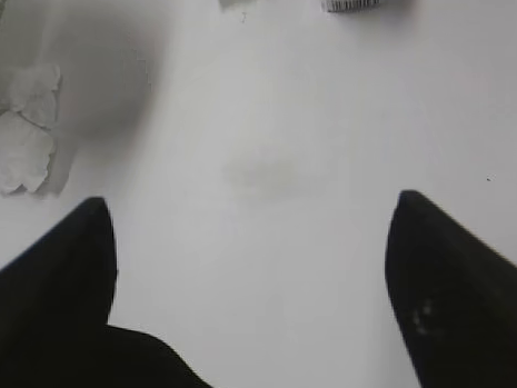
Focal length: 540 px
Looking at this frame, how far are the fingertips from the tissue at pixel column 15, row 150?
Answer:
31.5 cm
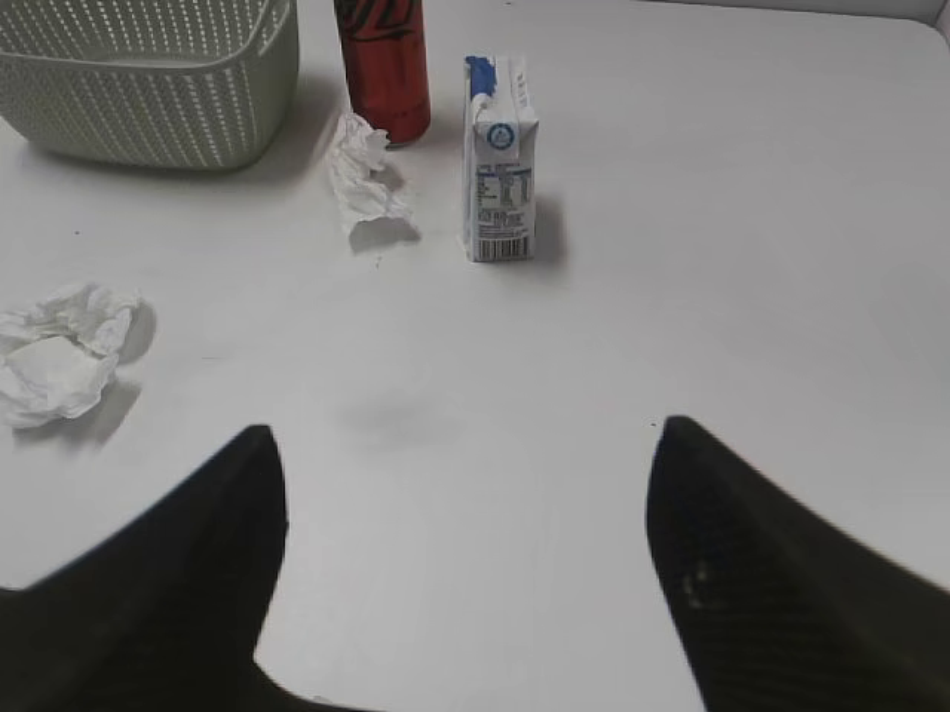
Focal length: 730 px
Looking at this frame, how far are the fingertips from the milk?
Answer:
30.0 cm
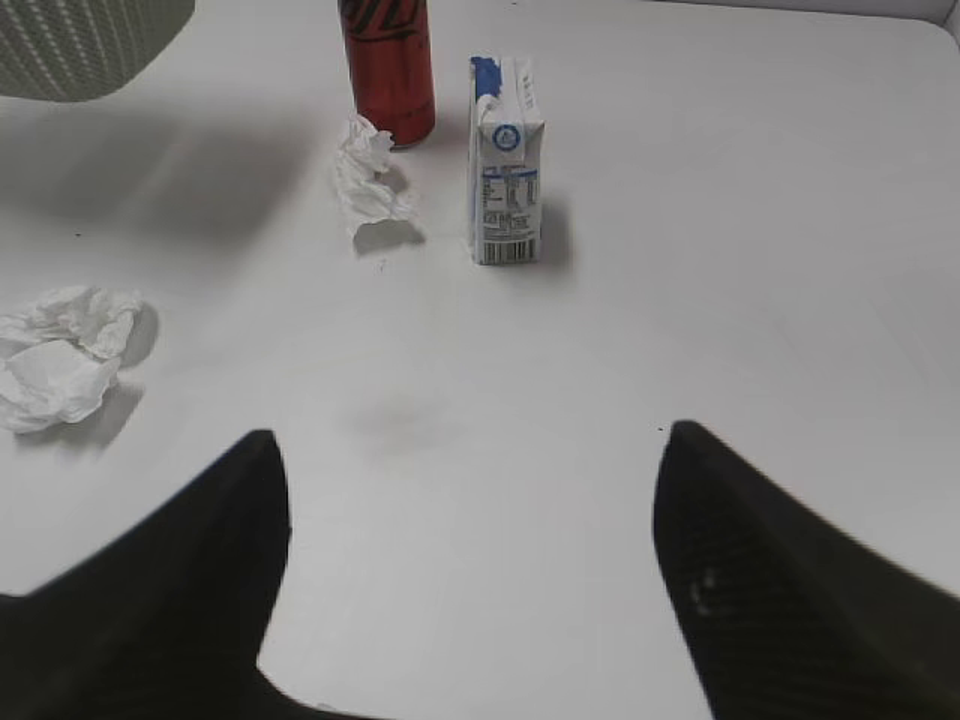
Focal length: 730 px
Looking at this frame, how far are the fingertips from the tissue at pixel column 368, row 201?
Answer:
36.4 cm
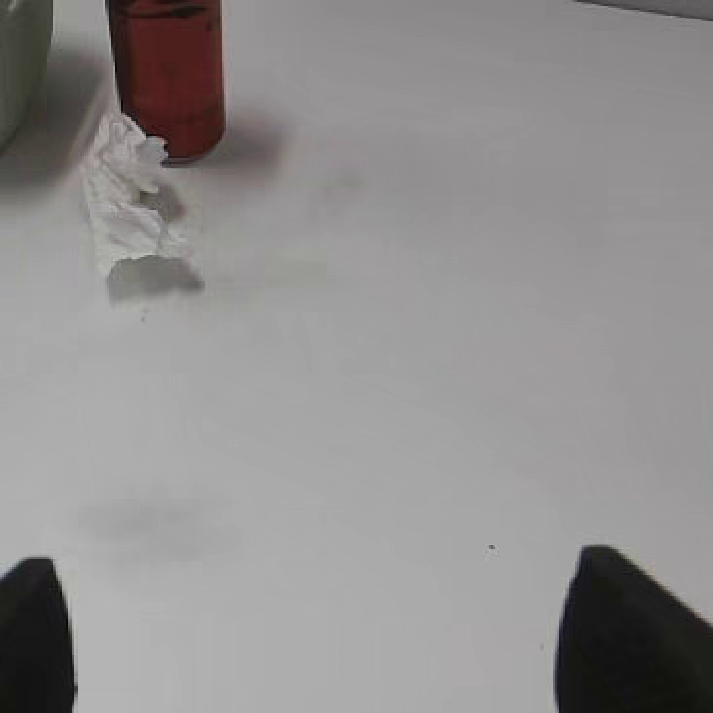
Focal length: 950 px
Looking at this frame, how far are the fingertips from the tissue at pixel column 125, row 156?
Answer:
39.0 cm
